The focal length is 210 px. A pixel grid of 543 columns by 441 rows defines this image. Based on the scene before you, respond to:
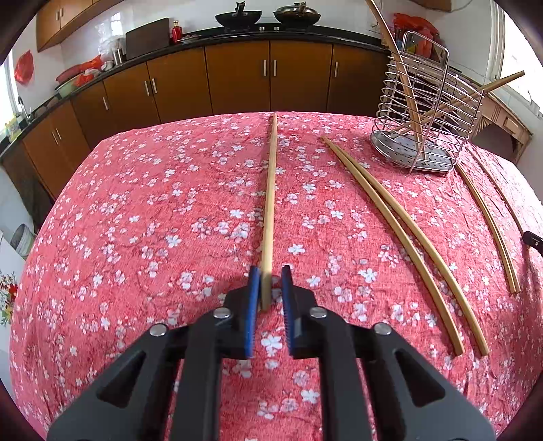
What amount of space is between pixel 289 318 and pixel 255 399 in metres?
0.057

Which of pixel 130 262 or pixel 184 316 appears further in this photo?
pixel 130 262

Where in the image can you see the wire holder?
(424, 129)

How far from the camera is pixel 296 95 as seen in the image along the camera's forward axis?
1.146 m

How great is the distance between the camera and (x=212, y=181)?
0.187 metres

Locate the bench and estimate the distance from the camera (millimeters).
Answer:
(135, 220), 157 millimeters

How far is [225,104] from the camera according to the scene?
1157 mm

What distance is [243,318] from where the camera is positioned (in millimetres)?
76

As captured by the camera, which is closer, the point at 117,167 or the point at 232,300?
the point at 232,300

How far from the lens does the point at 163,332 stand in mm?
63

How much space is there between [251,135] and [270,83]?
1.104 metres

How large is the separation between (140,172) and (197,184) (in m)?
0.085

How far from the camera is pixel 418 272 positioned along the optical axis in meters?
0.126

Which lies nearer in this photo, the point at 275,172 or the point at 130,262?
the point at 130,262

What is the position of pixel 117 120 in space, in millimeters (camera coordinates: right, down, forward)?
(-1101, -713, 1071)

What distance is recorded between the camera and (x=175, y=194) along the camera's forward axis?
17.7 centimetres

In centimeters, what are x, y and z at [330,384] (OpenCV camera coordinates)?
(1.6, 4.5, 4.3)

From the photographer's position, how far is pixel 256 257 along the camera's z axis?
0.452 feet

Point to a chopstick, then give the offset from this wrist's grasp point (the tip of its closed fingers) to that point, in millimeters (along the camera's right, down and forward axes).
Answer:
[269, 200], offset (-1, -51, 33)

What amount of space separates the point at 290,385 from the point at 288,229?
105mm
